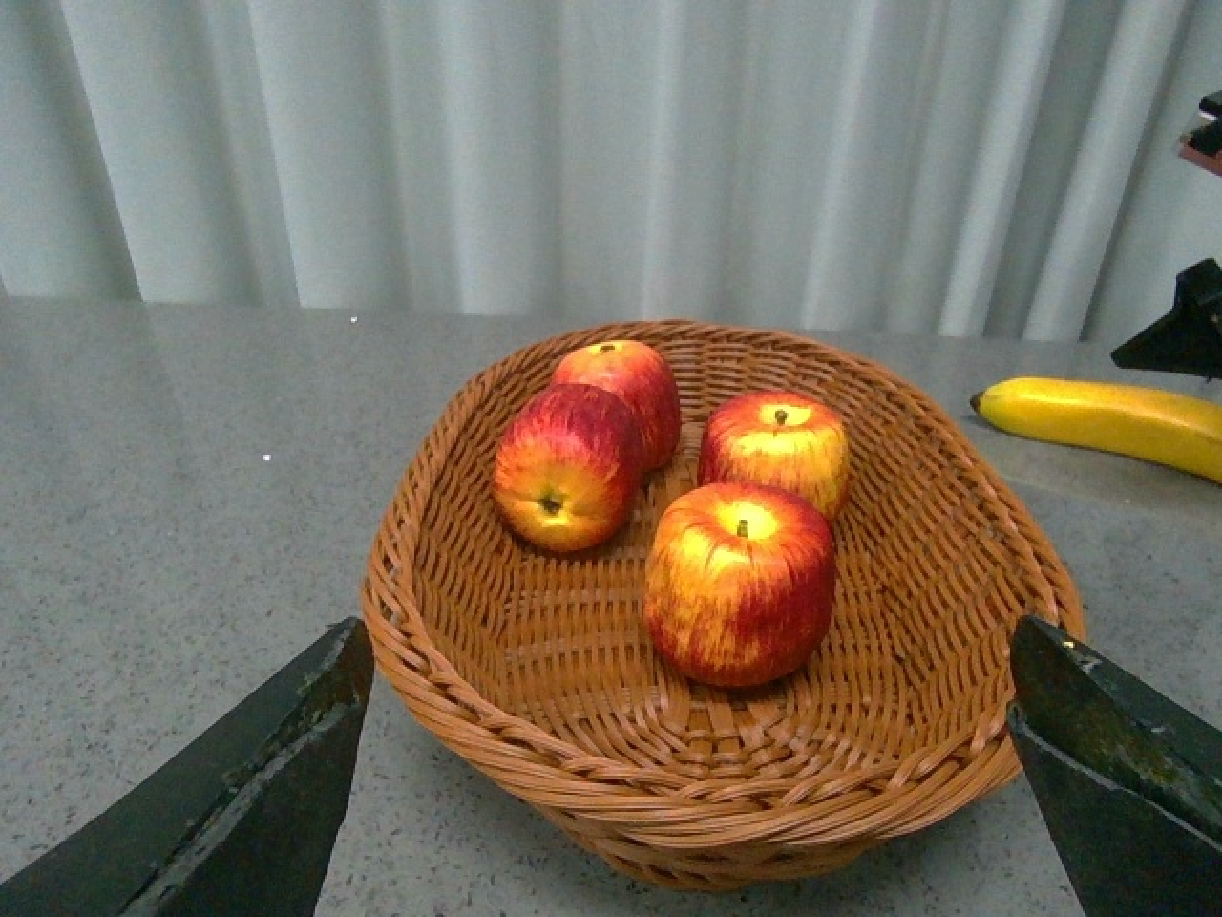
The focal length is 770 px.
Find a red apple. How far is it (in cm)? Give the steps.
Pixel: (625, 367)
Edges: (584, 347), (679, 436)
Size in pixels = √((679 − 584)² + (436 − 347)²) = 130 px
Physical size ≈ 6.7 cm
Depth = focal length × physical size / size in pixels = 770 × 6.7 / 130 = 39.7 cm
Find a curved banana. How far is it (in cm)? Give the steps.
Pixel: (1152, 425)
Edges: (1094, 447), (1109, 382)
Size in pixels = √((1109 − 1094)² + (447 − 382)²) = 67 px
Physical size ≈ 4.2 cm
Depth = focal length × physical size / size in pixels = 770 × 4.2 / 67 = 48.3 cm
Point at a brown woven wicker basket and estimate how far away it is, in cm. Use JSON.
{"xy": [516, 650], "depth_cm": 29.5}
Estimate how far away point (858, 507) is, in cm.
37.2
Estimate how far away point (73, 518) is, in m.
0.392
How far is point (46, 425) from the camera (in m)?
0.485
